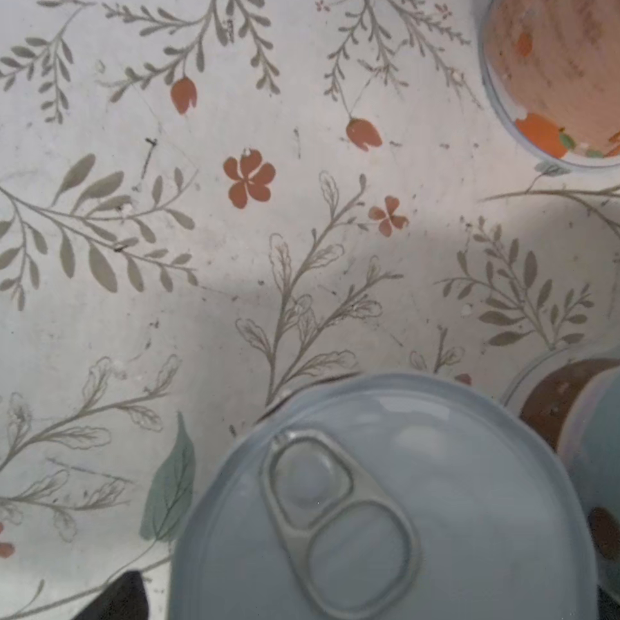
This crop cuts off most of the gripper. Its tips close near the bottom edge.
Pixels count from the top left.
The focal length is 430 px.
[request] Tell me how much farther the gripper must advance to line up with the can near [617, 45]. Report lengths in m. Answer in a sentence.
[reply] Only counting the approach direction, the can near [617, 45] is forward of the fingertip plane by 0.060 m.
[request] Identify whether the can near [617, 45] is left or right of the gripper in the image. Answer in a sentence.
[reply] The side of the gripper that the can near [617, 45] is on is the right.
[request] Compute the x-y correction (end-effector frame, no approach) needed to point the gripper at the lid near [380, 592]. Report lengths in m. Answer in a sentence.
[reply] Lining the jaws up with the lid near [380, 592] requires a translation of 0.006 m to the right and 0.017 m up.
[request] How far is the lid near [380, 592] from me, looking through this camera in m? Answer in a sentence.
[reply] The estimated depth of the lid near [380, 592] from the camera is 0.076 m.
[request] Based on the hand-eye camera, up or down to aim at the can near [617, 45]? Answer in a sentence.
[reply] For pointing at the can near [617, 45], the required shift in the wrist image is up.
